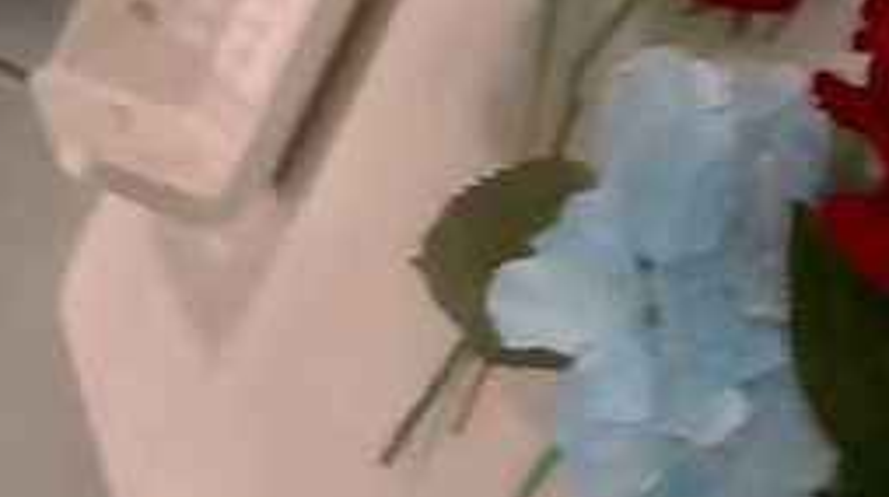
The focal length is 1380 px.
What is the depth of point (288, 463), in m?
0.664
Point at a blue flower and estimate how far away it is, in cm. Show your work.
Pixel: (687, 439)
Edge pixels: (506, 341), (786, 338)
Size in pixels = √((786 − 506)² + (341 − 338)²) = 280 px
Physical size ≈ 6.8 cm
Depth = focal length × physical size / size in pixels = 1380 × 6.8 / 280 = 33.5 cm
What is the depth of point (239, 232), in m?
0.848
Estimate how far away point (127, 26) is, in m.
0.983
